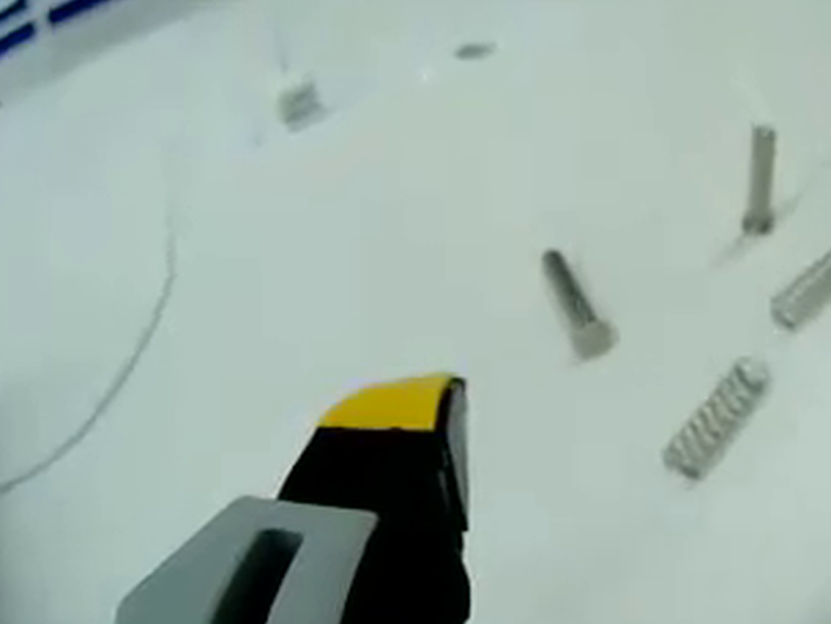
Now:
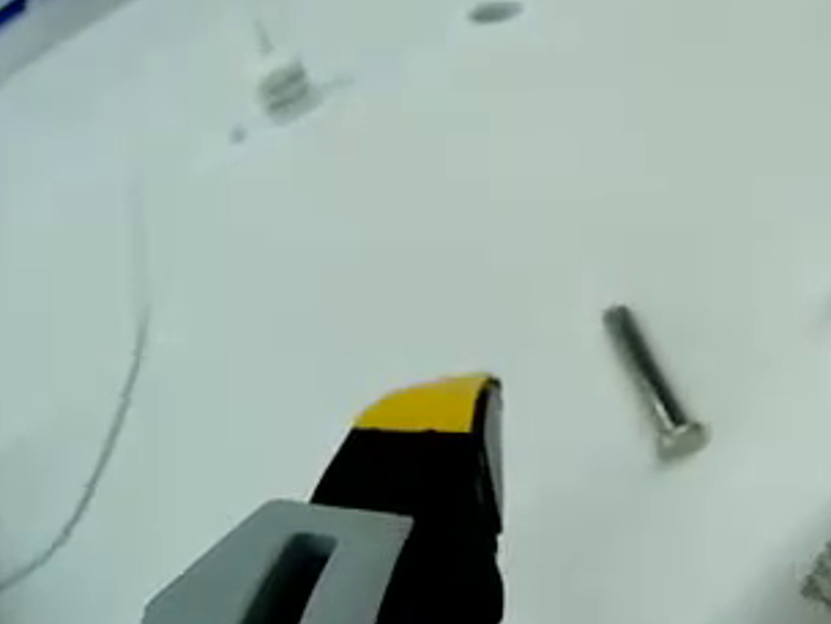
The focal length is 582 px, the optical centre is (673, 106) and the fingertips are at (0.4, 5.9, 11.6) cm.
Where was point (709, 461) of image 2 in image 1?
[615, 359]
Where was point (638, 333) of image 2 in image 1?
[569, 270]
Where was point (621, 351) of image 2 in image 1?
[555, 281]
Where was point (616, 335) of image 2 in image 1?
[551, 270]
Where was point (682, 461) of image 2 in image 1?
[595, 357]
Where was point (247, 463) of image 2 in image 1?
[244, 406]
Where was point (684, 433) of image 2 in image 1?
[595, 334]
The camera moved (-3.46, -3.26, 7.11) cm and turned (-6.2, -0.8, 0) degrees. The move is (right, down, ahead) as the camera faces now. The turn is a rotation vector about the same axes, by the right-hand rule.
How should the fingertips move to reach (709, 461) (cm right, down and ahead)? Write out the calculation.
Same point in image 1: (615, 359)
Lens distortion: too large to triangulate
Depth ≈ 16.0 cm
Right of the camera ≈ 1.1 cm
Down from the camera ≈ 11.3 cm
From the fingertips = (right, down, depth) - fingertips = (1.1, 11.3, 16.0) - (0.4, 5.9, 11.6) = (0.7, 5.4, 4.4) cm
Is that point where the fingertips would close? no
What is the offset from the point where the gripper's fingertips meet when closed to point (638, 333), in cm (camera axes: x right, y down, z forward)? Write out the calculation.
Same point in image 1: (569, 270)
Lens distortion: small
With the camera's turn undone = (569, 270) rotated by (6.2, 0.8, 0) degrees = (580, 203)
Disparity in y = 203 - 333 = -130 px
Pixels from centre = 203 - 106 = 97 px
Depth = (focal length · move down - pixels from centre · move ahead) / disparity = (582 · (-3.26) - 97 · 7.11) / (-130) = (-1897.32 - 689.67) / (-130) = -2586.99 / (-130) = 19.9 cm
Right of the camera ≈ -1.3 cm
Down from the camera ≈ 8.2 cm
From the fingertips = (right, down, depth) - fingertips = (-1.3, 8.2, 19.9) - (0.4, 5.9, 11.6) = (-1.7, 2.3, 8.3) cm
Is that point where the fingertips would close? no
